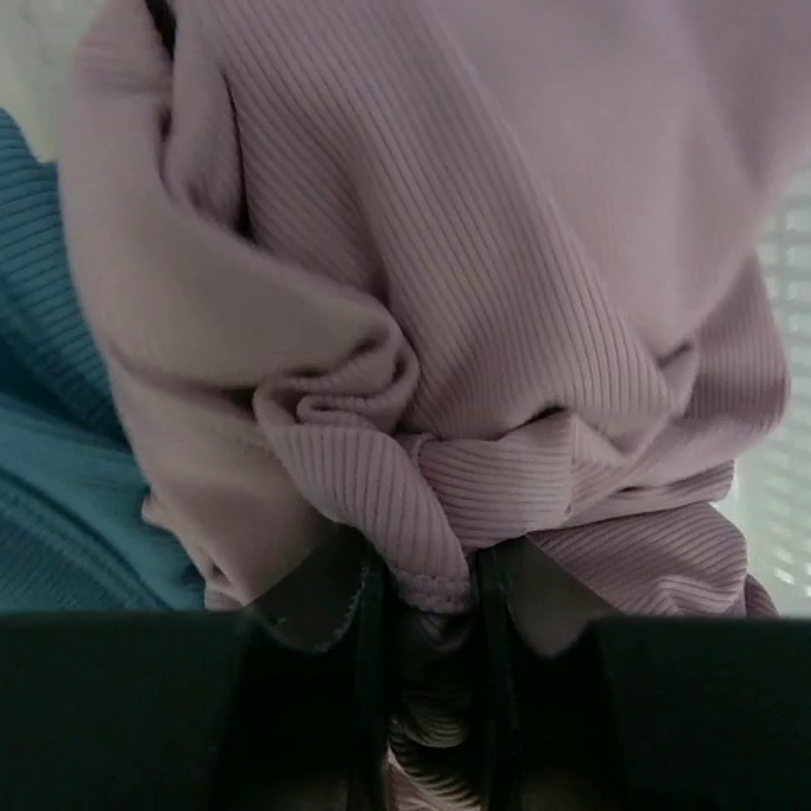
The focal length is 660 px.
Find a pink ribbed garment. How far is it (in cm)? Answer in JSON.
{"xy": [419, 279], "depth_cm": 15.3}
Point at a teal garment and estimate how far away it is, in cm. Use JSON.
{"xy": [21, 489], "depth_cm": 20.5}
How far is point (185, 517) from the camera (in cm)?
16.7
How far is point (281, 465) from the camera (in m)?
0.161
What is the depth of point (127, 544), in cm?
21.2
